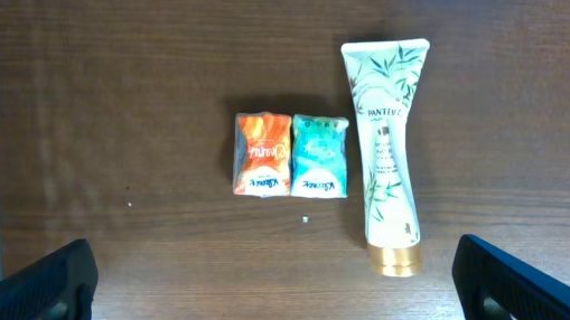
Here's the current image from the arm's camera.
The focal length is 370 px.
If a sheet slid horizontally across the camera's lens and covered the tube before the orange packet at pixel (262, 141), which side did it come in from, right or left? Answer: right
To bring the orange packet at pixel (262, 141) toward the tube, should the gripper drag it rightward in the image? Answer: yes
